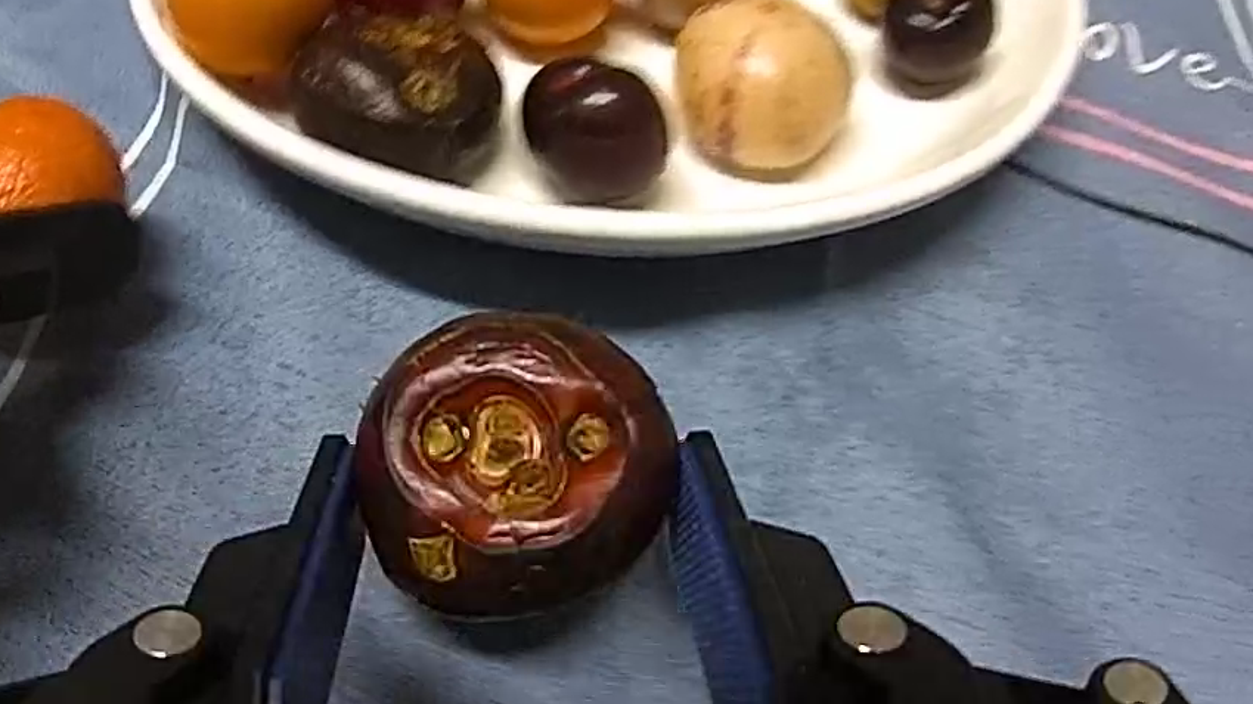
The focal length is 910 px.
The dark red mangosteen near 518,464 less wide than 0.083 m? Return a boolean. True
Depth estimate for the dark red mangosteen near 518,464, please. Approximately 108 mm
